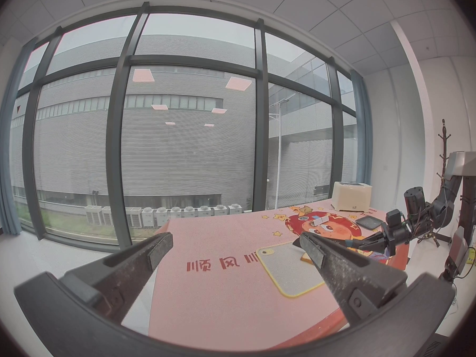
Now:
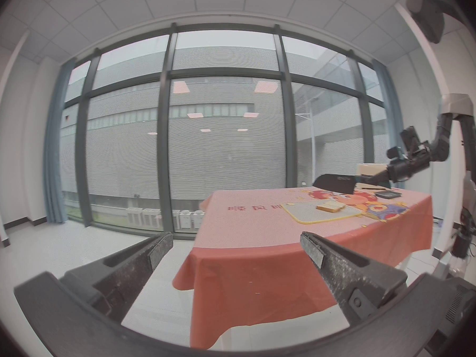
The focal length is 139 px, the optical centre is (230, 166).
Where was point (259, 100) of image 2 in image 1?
[229, 96]
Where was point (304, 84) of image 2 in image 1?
[278, 84]
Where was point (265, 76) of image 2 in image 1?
[240, 72]
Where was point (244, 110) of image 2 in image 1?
[213, 105]
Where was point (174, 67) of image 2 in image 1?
[137, 52]
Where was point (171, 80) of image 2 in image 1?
[131, 67]
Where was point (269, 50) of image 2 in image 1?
[246, 46]
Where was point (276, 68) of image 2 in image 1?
[252, 65]
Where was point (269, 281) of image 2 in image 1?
out of view
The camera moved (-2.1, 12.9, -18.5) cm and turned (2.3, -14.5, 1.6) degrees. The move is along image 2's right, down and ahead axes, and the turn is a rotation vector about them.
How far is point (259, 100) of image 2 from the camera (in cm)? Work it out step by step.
Match in image 1: (229, 96)
Lens distortion: too large to triangulate
Estimated depth: about 157.6 cm
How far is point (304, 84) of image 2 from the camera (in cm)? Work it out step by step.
Match in image 1: (278, 84)
Lens distortion: too large to triangulate
Estimated depth: about 156.9 cm
